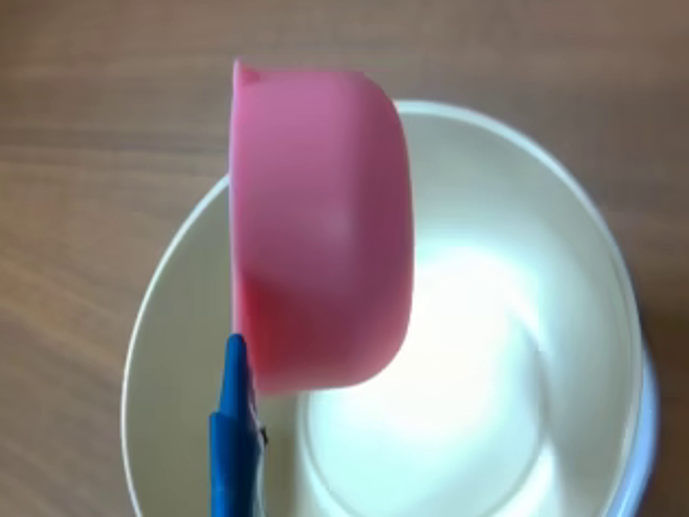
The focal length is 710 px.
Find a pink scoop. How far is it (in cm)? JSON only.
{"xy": [319, 160], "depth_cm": 12.5}
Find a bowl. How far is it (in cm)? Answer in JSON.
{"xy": [445, 465], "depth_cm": 24.5}
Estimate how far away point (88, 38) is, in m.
0.530
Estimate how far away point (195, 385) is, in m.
0.272
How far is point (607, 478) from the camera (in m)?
0.158
